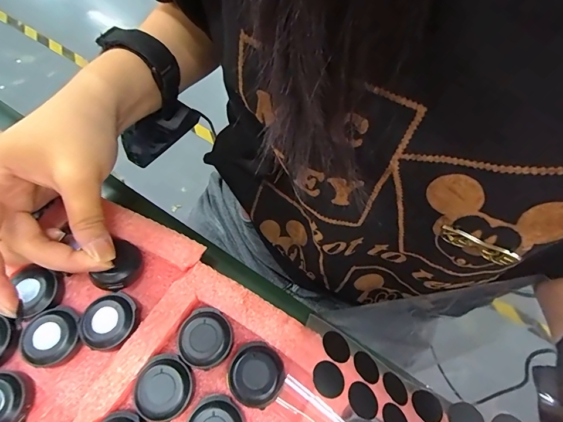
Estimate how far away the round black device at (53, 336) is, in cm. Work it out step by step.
Edge pixels: (50, 309), (49, 367)
Real size ~ 3.1 cm
Apparent size = sqrt((50 - 49)**2 + (367 - 309)**2) = 58 px
Focal length ~ 340 px
Depth = focal length * real size / apparent size = 340 * 3.1 / 58 = 18.2 cm
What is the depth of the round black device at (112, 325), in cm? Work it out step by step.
Edge pixels: (108, 294), (108, 350)
Real size ~ 3.1 cm
Apparent size = 350 - 294 = 56 px
Depth = focal length * real size / apparent size = 340 * 3.1 / 56 = 18.8 cm
